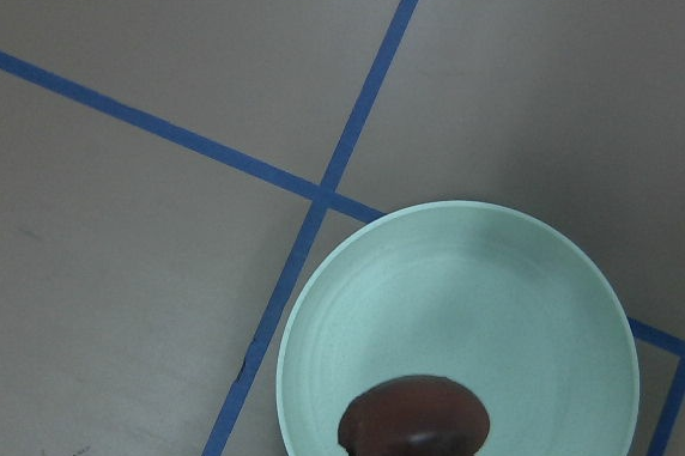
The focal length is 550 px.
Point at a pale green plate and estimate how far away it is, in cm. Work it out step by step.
Position in the image: (468, 291)
Opposite edges: (284, 335), (637, 390)
Size in the image = sqrt((637 - 284)^2 + (390 - 335)^2) = 357 px
Real size ≈ 19.6 cm
Distance = focal length * real size / size in the image = 550 * 19.6 / 357 = 30.2 cm
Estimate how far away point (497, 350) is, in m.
0.324
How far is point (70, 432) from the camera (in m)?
0.308
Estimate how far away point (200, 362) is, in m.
0.315
